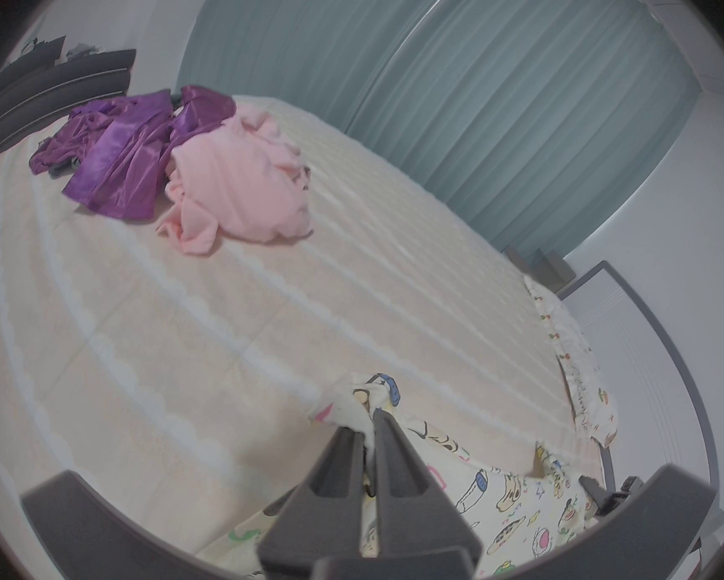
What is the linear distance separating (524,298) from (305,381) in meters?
0.898

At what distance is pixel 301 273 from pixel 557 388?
690 millimetres

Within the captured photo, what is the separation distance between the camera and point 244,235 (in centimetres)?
21.5

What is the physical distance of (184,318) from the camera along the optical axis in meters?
0.144

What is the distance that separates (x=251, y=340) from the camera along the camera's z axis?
0.164 metres

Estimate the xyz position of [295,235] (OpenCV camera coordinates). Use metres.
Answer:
(-0.082, -0.068, 0.261)

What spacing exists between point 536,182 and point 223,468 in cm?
163.6

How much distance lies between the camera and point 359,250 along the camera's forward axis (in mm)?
326

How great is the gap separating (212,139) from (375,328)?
0.274 metres

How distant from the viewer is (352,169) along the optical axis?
0.578 metres

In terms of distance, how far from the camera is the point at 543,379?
1.331 feet

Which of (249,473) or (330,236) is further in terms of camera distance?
(330,236)

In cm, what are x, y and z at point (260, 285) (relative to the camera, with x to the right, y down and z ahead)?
(-9.9, -0.5, 20.1)

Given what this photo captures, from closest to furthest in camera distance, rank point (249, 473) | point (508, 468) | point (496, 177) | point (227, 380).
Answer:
1. point (249, 473)
2. point (227, 380)
3. point (508, 468)
4. point (496, 177)

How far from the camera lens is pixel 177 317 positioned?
14.0cm

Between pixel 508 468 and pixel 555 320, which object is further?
pixel 555 320

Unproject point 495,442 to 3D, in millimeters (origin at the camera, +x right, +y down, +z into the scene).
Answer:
(174, 197, 215)

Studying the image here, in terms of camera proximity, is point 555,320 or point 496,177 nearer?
point 555,320

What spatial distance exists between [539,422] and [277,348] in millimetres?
473

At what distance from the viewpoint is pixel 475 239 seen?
0.862m

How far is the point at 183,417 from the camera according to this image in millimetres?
103

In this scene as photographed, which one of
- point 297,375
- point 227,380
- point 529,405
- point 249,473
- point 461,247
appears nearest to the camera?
point 249,473

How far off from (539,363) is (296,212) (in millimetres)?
636
